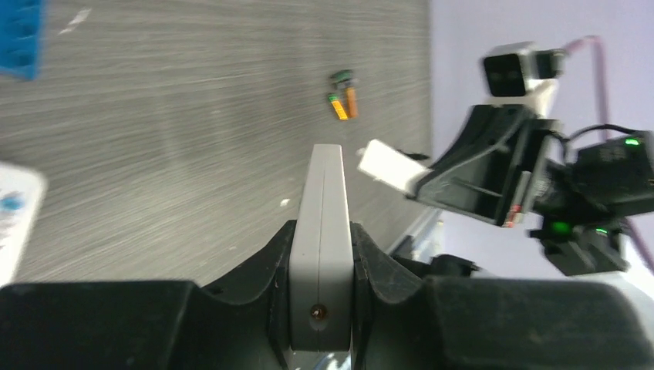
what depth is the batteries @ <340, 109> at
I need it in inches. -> 17.6 inches
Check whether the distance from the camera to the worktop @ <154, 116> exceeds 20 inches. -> no
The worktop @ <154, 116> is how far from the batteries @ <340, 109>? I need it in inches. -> 9.8 inches
